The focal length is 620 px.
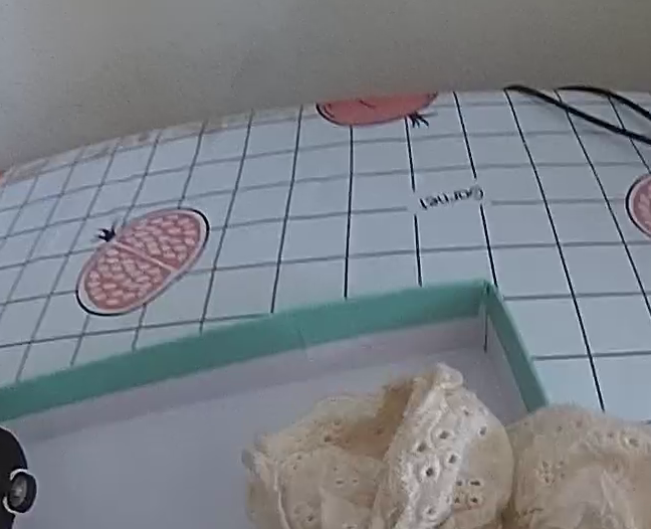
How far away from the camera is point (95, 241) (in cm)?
30.7

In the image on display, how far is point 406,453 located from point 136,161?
28.8 cm

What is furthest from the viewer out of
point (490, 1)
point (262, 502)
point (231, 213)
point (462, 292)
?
point (490, 1)

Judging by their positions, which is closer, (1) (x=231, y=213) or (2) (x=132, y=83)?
(1) (x=231, y=213)

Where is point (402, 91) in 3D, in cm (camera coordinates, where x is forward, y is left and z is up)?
(40.9, -5.0, 12.0)

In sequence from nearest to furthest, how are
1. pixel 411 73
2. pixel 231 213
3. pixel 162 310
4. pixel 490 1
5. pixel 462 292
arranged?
pixel 462 292 → pixel 162 310 → pixel 231 213 → pixel 490 1 → pixel 411 73

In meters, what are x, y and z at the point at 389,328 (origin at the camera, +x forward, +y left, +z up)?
(0.203, -0.021, -0.021)

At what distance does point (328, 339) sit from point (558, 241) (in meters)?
0.111

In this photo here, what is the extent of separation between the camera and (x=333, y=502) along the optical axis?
0.385 feet

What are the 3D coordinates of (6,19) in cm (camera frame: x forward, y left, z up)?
(38.5, 23.0, 19.1)

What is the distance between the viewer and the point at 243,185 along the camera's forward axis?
0.314 metres

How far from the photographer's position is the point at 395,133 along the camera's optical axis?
32.6 cm

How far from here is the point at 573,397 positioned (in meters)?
0.191

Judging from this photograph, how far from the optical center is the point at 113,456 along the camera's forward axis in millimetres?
203

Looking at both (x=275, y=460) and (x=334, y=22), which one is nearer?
(x=275, y=460)

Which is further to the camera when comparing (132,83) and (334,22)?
(132,83)

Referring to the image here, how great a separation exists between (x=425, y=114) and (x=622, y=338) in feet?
0.580

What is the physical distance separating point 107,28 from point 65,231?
16.4 cm

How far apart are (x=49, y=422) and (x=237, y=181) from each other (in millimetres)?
158

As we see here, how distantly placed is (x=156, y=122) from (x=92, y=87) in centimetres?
5.6

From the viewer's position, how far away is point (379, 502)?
114 millimetres

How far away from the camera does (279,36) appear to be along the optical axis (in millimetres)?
394

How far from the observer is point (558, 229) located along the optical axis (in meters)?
0.252
